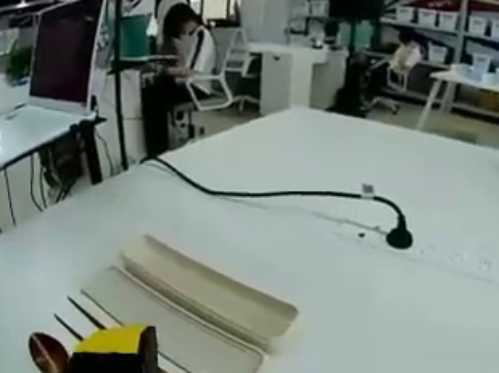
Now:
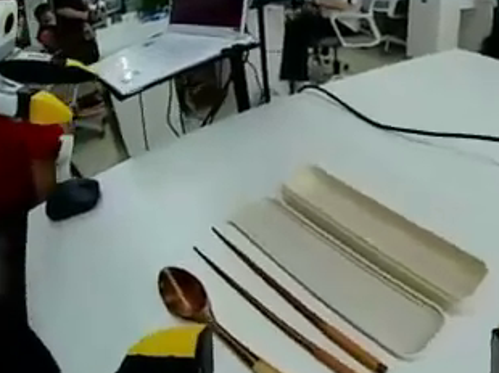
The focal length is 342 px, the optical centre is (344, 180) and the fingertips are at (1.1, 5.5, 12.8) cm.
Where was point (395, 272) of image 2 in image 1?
[219, 323]
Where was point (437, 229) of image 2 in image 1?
[252, 282]
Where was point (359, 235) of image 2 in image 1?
[186, 294]
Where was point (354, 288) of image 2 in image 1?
[186, 340]
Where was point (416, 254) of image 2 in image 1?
[235, 306]
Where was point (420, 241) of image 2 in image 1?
[239, 295]
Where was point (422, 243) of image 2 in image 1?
[240, 296]
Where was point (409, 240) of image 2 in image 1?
[229, 294]
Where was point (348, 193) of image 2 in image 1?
[175, 257]
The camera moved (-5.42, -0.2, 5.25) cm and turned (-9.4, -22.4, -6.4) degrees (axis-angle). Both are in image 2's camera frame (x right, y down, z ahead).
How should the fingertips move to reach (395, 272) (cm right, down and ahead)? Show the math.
Same point in image 1: (219, 323)
Lens distortion: too large to triangulate
Depth ~ 29.4 cm
Right of the camera ~ 4.5 cm
Down from the camera ~ 8.2 cm
Offset = (right, down, depth) - fingertips = (4.5, 8.2, 29.4) - (1.1, 5.5, 12.8) = (3.4, 2.7, 16.6) cm
Between the fingers? no
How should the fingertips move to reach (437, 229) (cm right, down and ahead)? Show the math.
Same point in image 1: (252, 282)
Lens distortion: too large to triangulate
Depth ~ 34.7 cm
Right of the camera ~ 9.7 cm
Down from the camera ~ 5.1 cm
Offset = (right, down, depth) - fingertips = (9.7, 5.1, 34.7) - (1.1, 5.5, 12.8) = (8.6, -0.4, 21.9) cm
Between the fingers? no
